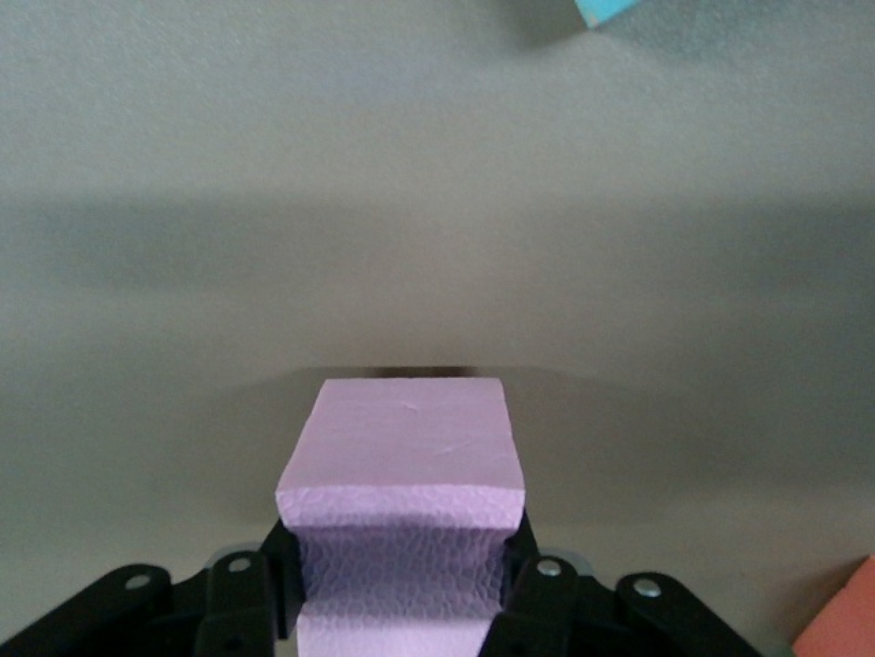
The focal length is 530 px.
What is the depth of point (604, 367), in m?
0.198
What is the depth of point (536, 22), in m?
0.158
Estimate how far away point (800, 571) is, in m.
0.233
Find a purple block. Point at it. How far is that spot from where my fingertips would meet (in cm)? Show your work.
Where the fingertips would meet: pixel (408, 535), depth ≈ 16.4 cm
Purple block: pixel (399, 492), depth ≈ 12.4 cm
Ahead = object depth - fingertip depth = 12.4 - 16.4 = -4.0 cm
Right of the fingertips ≈ 0.1 cm
Down from the fingertips ≈ -2.6 cm
Distance = √(ahead² + right² + down²) = √((-4.0)² + 0.1² + (-2.6)²) = 4.8 cm
